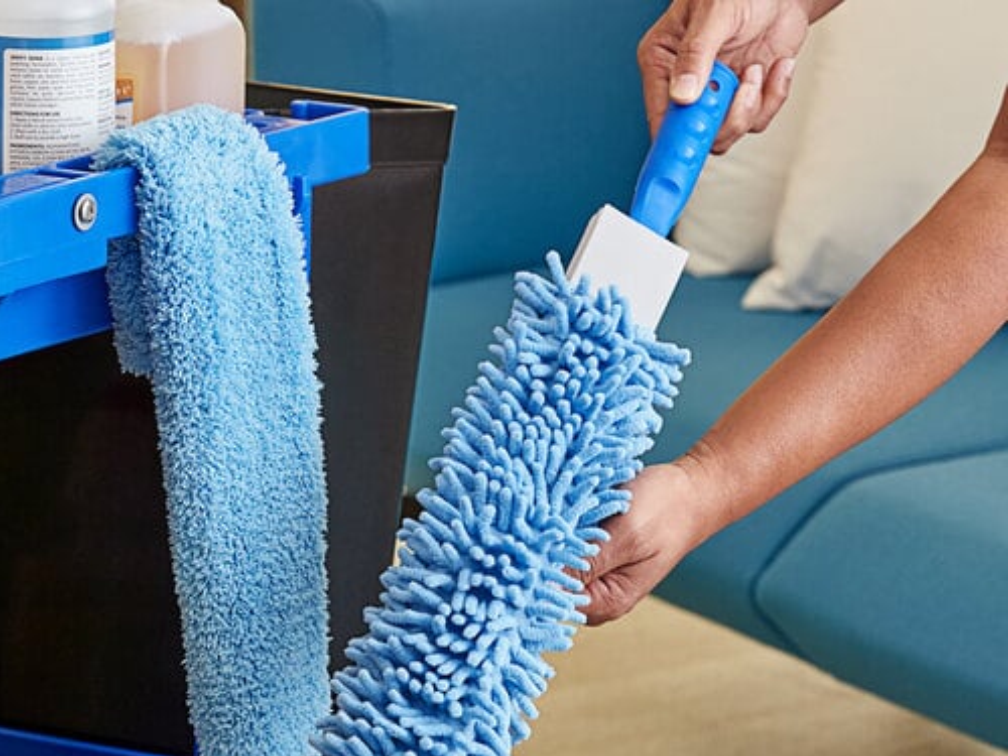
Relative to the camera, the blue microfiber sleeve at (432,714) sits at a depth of 213 centimeters.
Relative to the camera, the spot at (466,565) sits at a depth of 214 centimeters.
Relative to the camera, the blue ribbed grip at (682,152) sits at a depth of 229 centimeters.
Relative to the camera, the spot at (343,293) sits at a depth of 254 centimeters.
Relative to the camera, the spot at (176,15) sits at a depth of 230 centimeters.
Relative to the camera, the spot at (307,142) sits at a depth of 233 centimeters.
